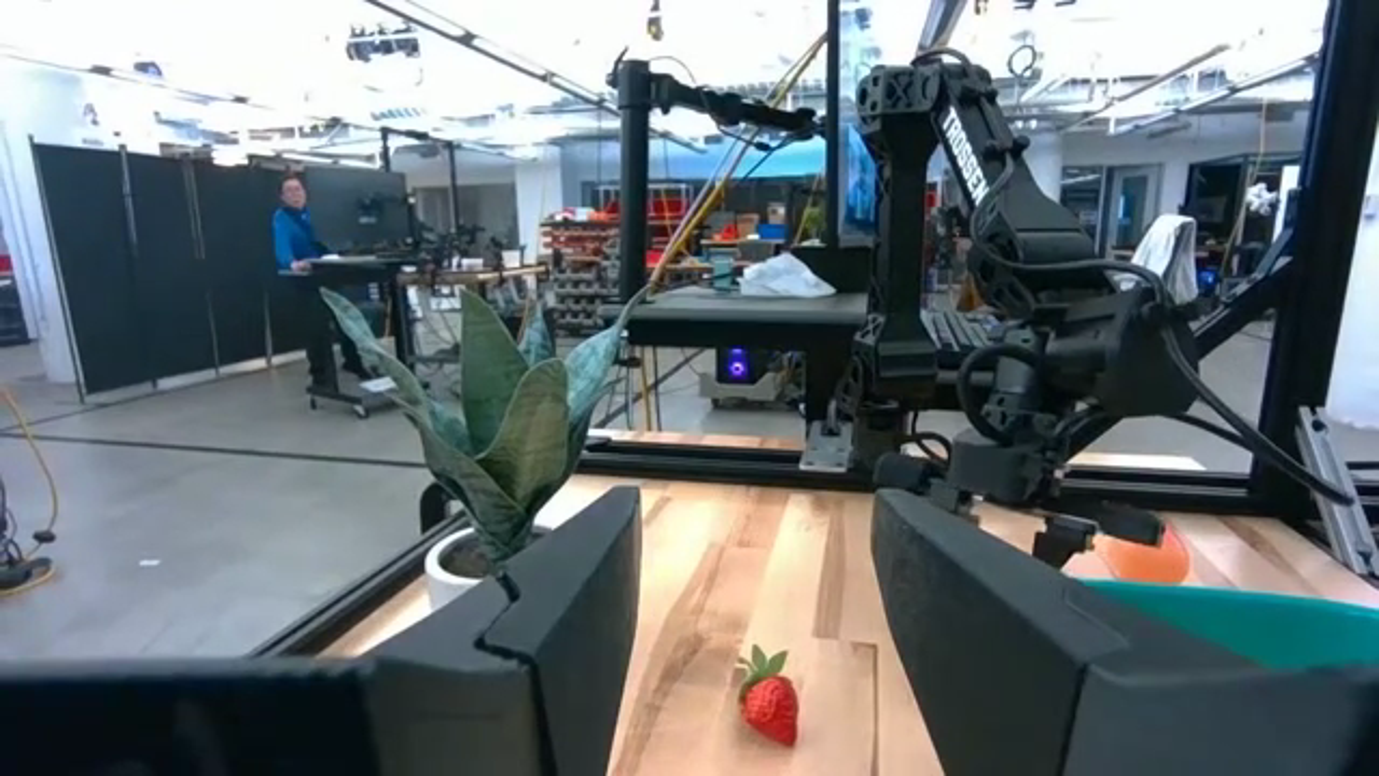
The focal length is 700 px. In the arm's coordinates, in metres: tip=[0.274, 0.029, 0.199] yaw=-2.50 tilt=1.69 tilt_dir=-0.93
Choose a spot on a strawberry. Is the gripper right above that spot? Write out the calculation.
Strawberry: at (768, 701)
Where the gripper would land: below the image
Gap right in the image: about 0.022 m
Gap up in the image: about 0.206 m
Image right, in the arm's axes = (cos(yaw), sin(yaw)) = (cos(-2.50), sin(-2.50)) = (-0.801, -0.598)
Image up, in the arm's axes = (-sin(yaw), cos(yaw)) = (0.598, -0.801)
Move = gap right * image right + gap up * image up = 0.022 * (-0.801, -0.598) + 0.206 * (0.598, -0.801) = (0.106, -0.178) m
New position = tip + move = (0.274, 0.029) + (0.106, -0.178) = (0.380, -0.149) m
Length of the move = sqrt(0.106^2 + (-0.178)^2) = 0.207 m
Lined up (within 0.02 m)? 0.207 >= 0.02, so no
